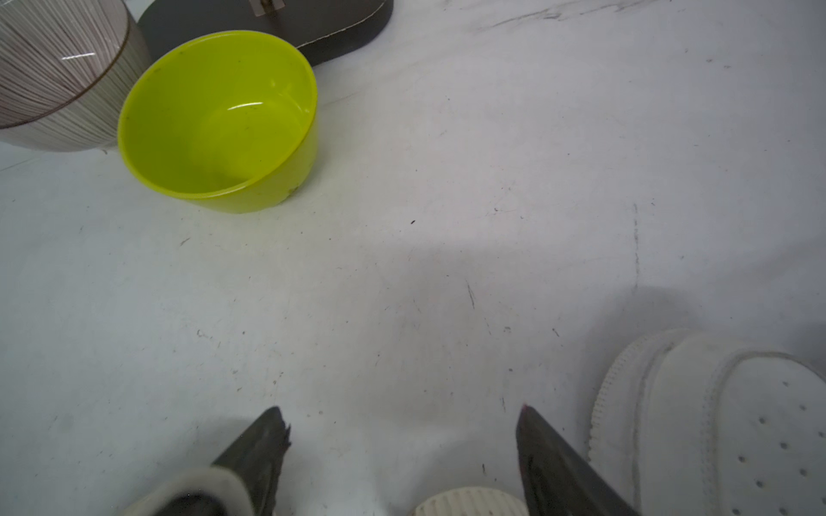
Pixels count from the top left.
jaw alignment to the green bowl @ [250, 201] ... 8.9 cm to the left and 4.0 cm up.
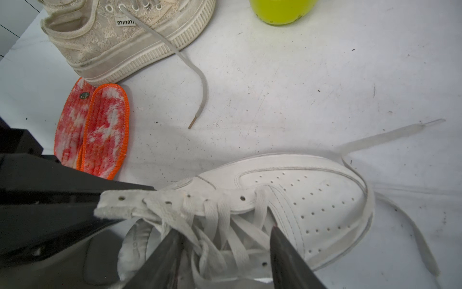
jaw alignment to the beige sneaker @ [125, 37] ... 14.6 cm to the left and 11.3 cm up.
